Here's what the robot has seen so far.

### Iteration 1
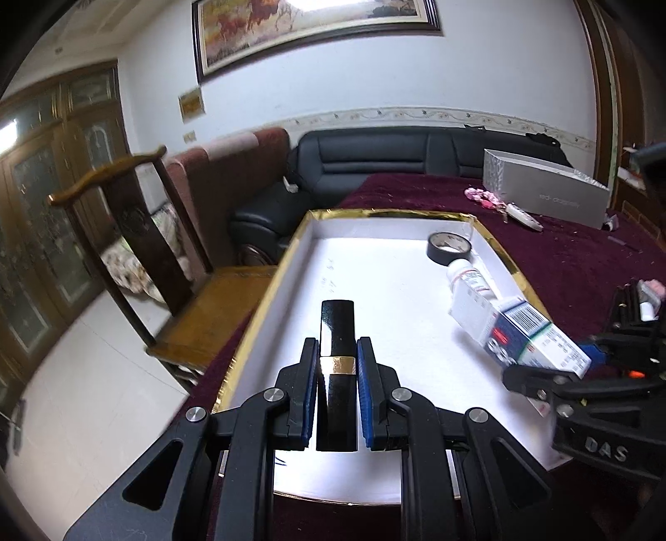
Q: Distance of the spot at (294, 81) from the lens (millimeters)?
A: 1326 millimeters

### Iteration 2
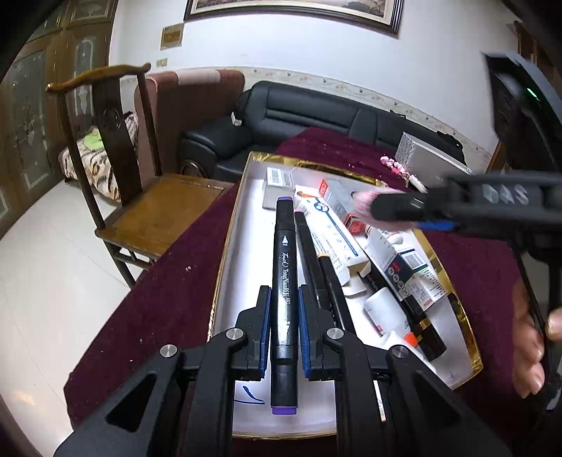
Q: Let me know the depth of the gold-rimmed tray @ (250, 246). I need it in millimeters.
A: 207 millimeters
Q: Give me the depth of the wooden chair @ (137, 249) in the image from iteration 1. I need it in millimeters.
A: 548 millimeters
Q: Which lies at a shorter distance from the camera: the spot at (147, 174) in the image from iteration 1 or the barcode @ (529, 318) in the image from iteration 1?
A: the barcode @ (529, 318) in the image from iteration 1
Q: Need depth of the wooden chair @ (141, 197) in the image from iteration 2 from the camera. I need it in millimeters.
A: 669 millimeters
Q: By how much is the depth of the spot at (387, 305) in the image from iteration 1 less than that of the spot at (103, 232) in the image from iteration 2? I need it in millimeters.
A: 286 millimeters
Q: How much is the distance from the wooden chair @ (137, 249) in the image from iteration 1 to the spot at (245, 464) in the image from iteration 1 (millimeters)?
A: 732 millimeters
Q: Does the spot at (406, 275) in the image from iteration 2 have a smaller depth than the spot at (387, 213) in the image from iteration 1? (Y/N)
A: Y
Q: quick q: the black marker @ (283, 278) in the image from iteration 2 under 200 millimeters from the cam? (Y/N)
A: Y
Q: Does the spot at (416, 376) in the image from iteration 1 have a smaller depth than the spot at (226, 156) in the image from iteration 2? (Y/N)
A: Y
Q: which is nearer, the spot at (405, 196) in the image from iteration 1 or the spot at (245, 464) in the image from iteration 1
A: the spot at (245, 464) in the image from iteration 1
